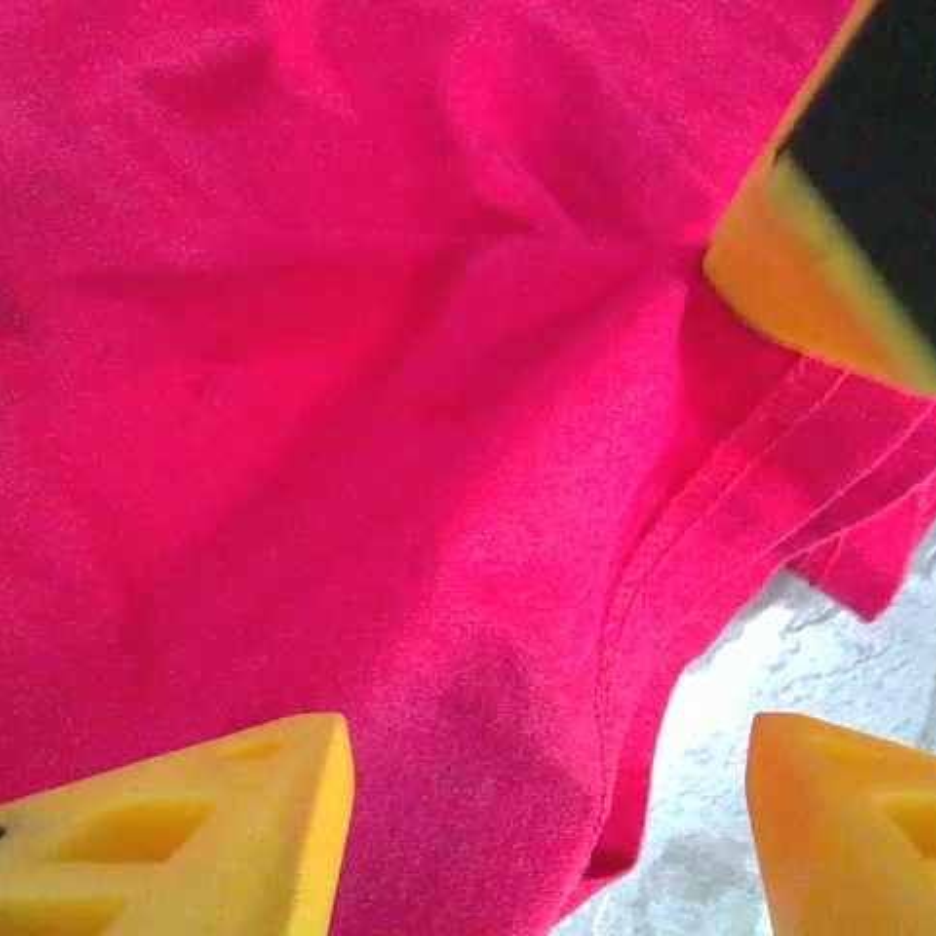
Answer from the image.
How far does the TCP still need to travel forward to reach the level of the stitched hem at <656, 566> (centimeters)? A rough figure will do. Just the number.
5
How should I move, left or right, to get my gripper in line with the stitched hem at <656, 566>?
right
